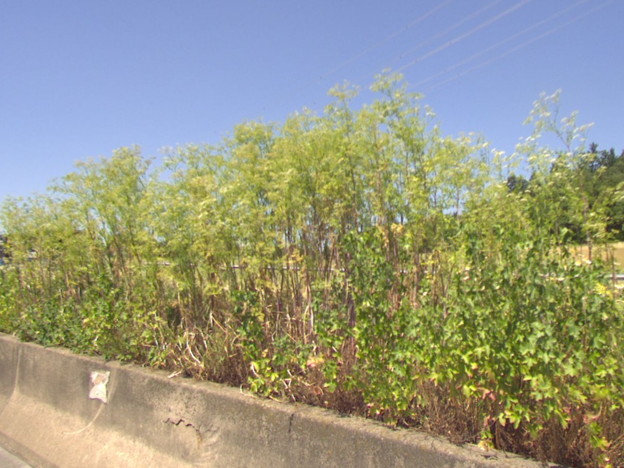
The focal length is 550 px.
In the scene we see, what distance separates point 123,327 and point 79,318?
112cm

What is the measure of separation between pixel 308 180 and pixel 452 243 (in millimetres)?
1043

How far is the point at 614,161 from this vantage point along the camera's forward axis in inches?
100

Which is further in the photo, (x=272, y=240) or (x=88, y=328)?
(x=88, y=328)

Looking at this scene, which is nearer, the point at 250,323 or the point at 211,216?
the point at 211,216

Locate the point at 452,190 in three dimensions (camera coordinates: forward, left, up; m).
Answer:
(2.83, -0.73, 0.22)

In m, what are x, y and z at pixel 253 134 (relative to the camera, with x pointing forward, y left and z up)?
(4.51, 0.47, 0.78)

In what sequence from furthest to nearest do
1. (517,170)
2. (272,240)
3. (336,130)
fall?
(336,130) > (272,240) > (517,170)

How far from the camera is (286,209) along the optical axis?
3.47 meters

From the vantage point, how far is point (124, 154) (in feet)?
17.6

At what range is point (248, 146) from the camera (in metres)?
4.75

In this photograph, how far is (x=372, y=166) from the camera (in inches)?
137

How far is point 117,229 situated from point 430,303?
2.97m

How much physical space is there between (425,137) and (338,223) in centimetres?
74

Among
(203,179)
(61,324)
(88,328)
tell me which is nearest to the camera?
(203,179)

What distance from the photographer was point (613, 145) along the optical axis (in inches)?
99.8

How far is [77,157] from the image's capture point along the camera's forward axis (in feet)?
15.8

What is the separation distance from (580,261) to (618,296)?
7.7 inches

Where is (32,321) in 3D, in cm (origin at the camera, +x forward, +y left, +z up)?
(558, 277, -85)

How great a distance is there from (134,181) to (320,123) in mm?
1570

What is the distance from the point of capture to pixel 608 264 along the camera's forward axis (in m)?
2.00

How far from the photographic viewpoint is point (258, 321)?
4349 mm

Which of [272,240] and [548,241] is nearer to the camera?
[548,241]
